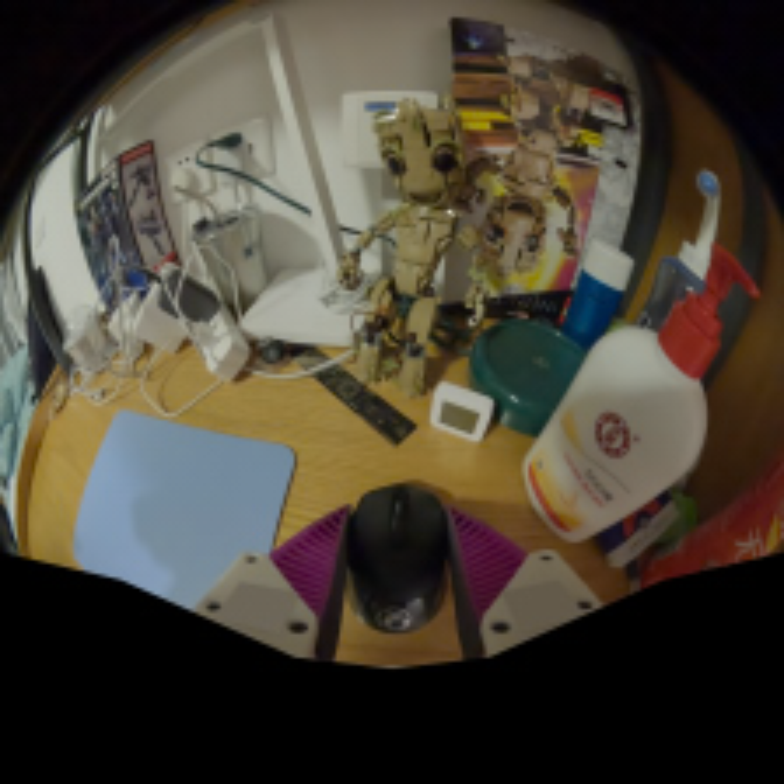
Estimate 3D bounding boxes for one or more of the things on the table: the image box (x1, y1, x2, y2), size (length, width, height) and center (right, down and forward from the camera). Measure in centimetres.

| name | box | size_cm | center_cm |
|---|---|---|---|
| small white digital clock | [430, 382, 494, 441] | [4.3, 1.5, 4.2] | [5.1, 1.7, 22.7] |

